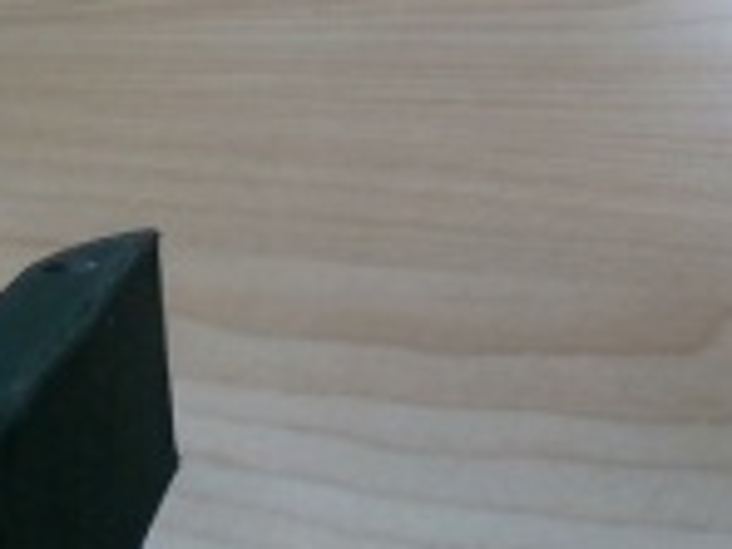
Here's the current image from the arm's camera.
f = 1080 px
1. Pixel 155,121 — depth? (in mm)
around 262 millimetres
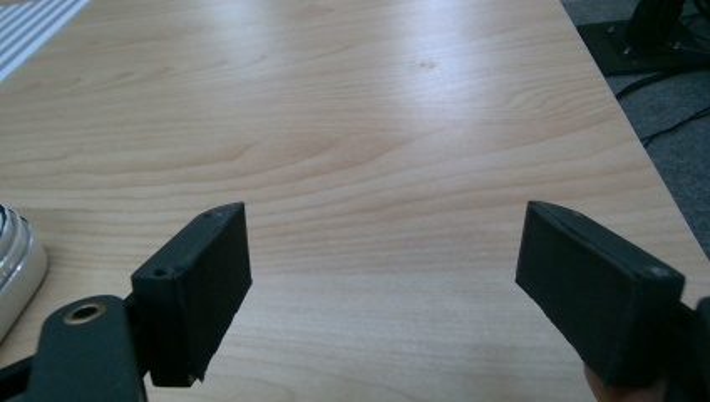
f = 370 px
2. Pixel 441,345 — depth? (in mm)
around 131 millimetres
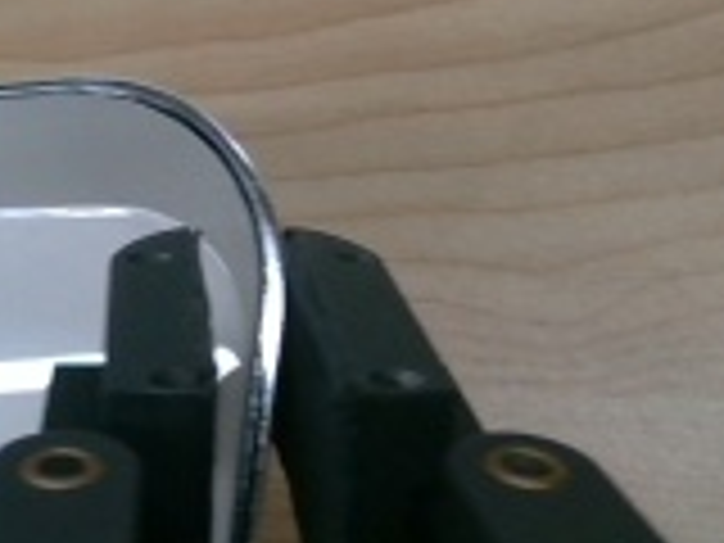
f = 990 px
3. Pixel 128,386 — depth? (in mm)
around 74 millimetres
